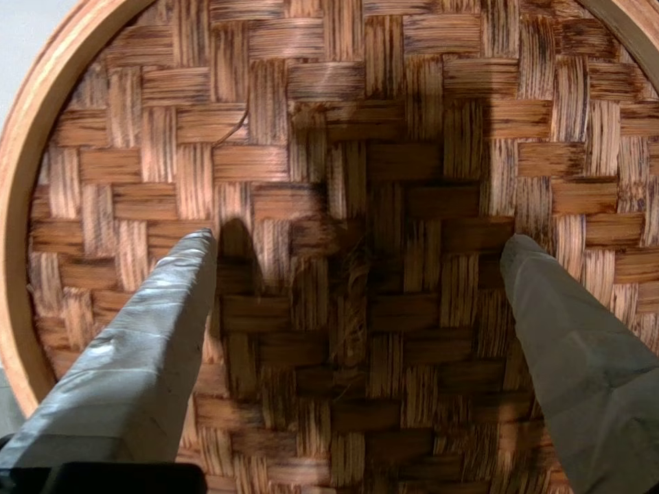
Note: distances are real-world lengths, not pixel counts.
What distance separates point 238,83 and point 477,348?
0.125 meters

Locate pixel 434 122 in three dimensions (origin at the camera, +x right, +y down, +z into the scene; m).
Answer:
(0.035, -0.041, 0.145)

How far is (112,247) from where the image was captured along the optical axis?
0.520ft

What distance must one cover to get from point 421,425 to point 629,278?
0.092m

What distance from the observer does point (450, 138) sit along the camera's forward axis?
0.146m

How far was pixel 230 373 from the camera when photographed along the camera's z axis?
0.163 m

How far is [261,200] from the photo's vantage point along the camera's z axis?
0.151 metres

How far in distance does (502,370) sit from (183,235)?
0.421 ft

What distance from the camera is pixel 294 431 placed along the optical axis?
16.7 centimetres

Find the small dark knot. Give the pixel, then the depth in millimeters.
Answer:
(351,302), 156 millimeters

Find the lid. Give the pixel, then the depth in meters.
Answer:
(361, 90), 0.144 meters

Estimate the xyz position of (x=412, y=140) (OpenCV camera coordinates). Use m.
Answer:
(0.028, -0.035, 0.146)

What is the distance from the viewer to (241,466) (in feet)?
0.559

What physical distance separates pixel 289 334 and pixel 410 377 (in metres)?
0.047

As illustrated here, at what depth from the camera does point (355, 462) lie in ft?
0.553

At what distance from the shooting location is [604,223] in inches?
5.95
